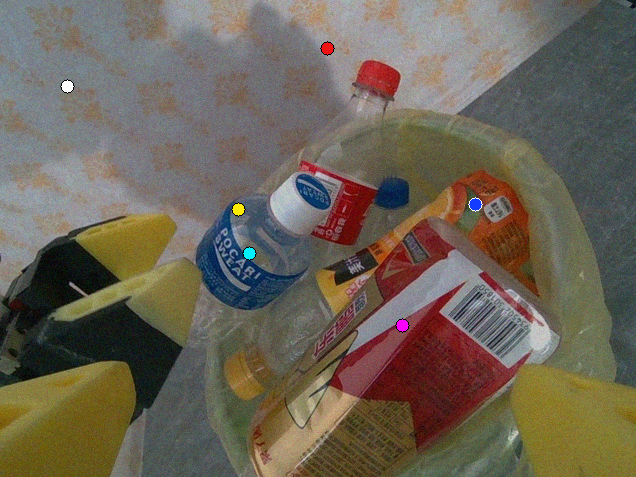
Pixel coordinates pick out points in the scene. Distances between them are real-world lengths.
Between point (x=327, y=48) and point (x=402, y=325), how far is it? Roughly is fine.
45 centimeters
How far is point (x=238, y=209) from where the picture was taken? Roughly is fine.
23 centimeters
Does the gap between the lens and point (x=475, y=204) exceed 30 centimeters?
No
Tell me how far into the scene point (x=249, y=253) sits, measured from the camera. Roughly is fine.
22 centimeters
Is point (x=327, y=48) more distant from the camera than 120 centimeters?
No
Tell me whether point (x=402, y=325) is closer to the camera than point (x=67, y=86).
Yes
